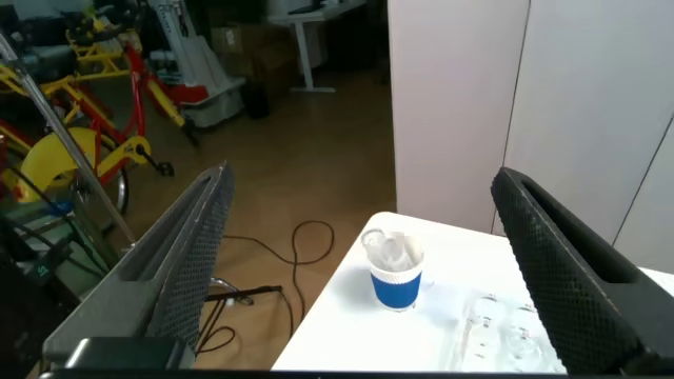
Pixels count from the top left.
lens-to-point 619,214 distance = 113 centimeters
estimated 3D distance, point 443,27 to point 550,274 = 101 centimeters
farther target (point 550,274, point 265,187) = point 265,187
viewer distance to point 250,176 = 231 centimeters
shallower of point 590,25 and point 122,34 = point 590,25
